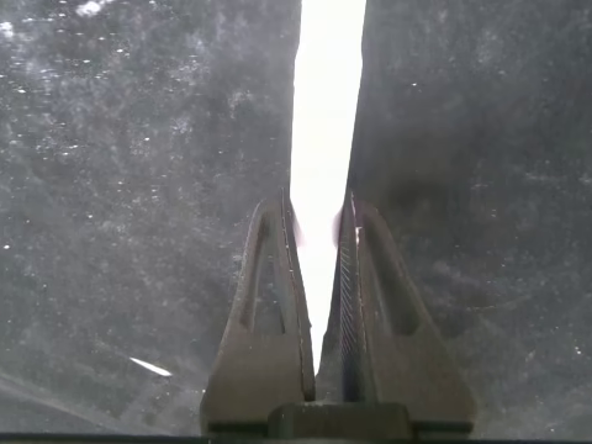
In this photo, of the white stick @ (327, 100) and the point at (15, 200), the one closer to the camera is the white stick @ (327, 100).
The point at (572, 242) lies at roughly 13.2 cm from the camera.
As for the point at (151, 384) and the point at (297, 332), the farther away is the point at (151, 384).
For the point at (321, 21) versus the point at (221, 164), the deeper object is the point at (221, 164).
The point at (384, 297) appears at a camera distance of 9.2 cm.
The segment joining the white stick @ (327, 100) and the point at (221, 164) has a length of 3.7 cm.
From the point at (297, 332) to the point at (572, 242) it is 10.4 cm.
